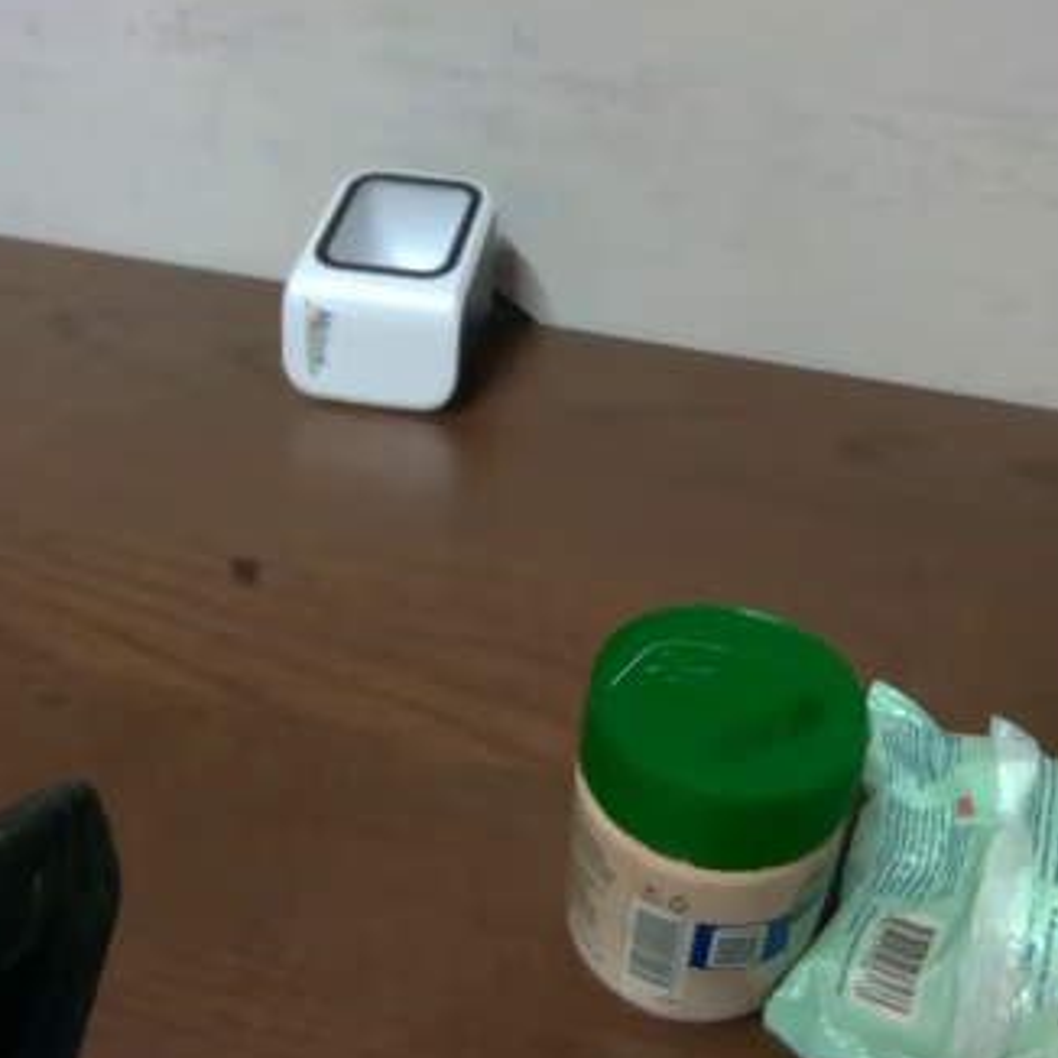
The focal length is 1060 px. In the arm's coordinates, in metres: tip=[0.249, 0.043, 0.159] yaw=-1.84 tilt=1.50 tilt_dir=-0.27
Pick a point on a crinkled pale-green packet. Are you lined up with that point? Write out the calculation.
Crinkled pale-green packet: pixel (949, 975)
Where the gripper would land if it went straight down: below the image
Offset right in the image ≈ 0.082 m
Offset up in the image ≈ 0.096 m
Image right, in the arm's axes = (cos(yaw), sin(yaw)) = (cos(-1.84), sin(-1.84)) = (-0.266, -0.964)
Image up, in the arm's axes = (-sin(yaw), cos(yaw)) = (0.964, -0.266)
Move = offset right · image right + offset up · image up = 0.082 · (-0.266, -0.964) + 0.096 · (0.964, -0.266) = (0.071, -0.105) m
Goal = tip + move = (0.249, 0.043) + (0.071, -0.105) = (0.320, -0.062) m
Distance to move = √(0.071² + (-0.105)²) = 0.127 m
Lined up (within 0.02 m)? 0.127 ≥ 0.02, so no
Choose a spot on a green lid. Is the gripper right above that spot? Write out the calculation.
Green lid: pixel (725, 705)
Where the gripper would land if it went straight down: below the image
Offset right in the image ≈ 0.025 m
Offset up in the image ≈ 0.120 m
Image right, in the arm's axes = (cos(yaw), sin(yaw)) = (cos(-1.84), sin(-1.84)) = (-0.266, -0.964)
Image up, in the arm's axes = (-sin(yaw), cos(yaw)) = (0.964, -0.266)
Move = offset right · image right + offset up · image up = 0.025 · (-0.266, -0.964) + 0.120 · (0.964, -0.266) = (0.109, -0.056) m
Goal = tip + move = (0.249, 0.043) + (0.109, -0.056) = (0.358, -0.013) m
Distance to move = √(0.109² + (-0.056)²) = 0.123 m
Lined up (within 0.02 m)? 0.123 ≥ 0.02, so no
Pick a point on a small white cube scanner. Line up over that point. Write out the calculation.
Small white cube scanner: pixel (387, 296)
Where the gripper would land if it went straight down: below the image
Offset right in the image ≈ -0.116 m
Offset up in the image ≈ 0.416 m
Image right, in the arm's axes = (cos(yaw), sin(yaw)) = (cos(-1.84), sin(-1.84)) = (-0.266, -0.964)
Image up, in the arm's axes = (-sin(yaw), cos(yaw)) = (0.964, -0.266)
Move = offset right · image right + offset up · image up = -0.116 · (-0.266, -0.964) + 0.416 · (0.964, -0.266) = (0.432, 0.001) m
Goal = tip + move = (0.249, 0.043) + (0.432, 0.001) = (0.681, 0.044) m
Distance to move = √(0.432² + 0.001²) = 0.432 m
Lined up already (within 0.02 m)? 0.432 ≥ 0.02, so no
